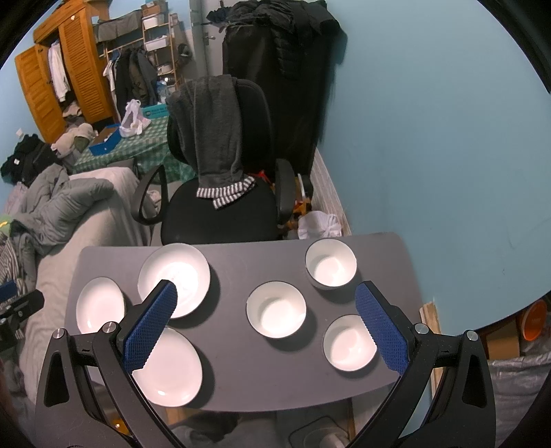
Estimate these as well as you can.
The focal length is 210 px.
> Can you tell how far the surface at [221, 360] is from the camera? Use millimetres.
348
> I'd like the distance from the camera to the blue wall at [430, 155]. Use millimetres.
360
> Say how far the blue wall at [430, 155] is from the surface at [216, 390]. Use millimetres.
676
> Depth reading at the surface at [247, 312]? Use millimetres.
355
